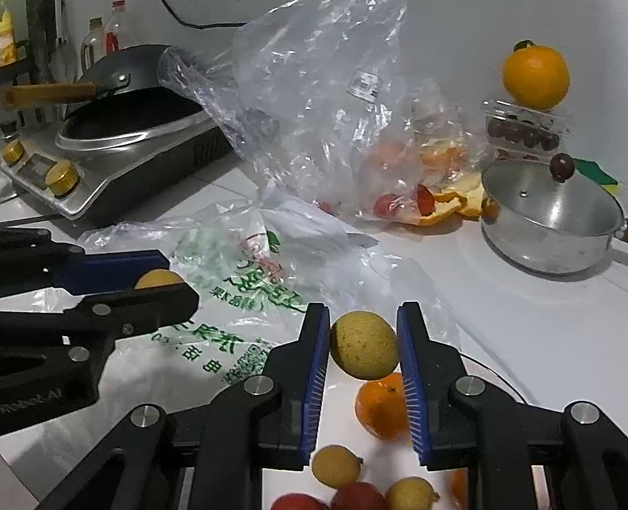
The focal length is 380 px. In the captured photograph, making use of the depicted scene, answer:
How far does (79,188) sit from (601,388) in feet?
1.72

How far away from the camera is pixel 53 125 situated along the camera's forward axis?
1.681ft

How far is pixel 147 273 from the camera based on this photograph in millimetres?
169

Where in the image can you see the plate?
(491, 375)

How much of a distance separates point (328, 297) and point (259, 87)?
0.22 meters

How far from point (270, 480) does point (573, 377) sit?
234 mm

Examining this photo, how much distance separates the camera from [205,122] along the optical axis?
471 mm

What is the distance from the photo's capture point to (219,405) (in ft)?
0.25

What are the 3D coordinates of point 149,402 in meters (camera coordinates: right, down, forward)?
(-0.121, 0.108, 0.243)

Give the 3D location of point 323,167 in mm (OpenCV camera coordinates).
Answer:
(9, -89, 381)

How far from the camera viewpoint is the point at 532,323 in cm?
28.8

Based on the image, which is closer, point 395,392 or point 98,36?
point 395,392

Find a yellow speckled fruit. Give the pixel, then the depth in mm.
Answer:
(365, 345), 115 mm

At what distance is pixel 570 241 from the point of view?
288mm

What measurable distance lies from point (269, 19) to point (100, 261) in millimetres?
273

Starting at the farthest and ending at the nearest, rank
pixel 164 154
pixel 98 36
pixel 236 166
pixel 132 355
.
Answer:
pixel 98 36, pixel 236 166, pixel 164 154, pixel 132 355

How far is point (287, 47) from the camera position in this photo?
33.8cm

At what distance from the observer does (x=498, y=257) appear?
0.36 m
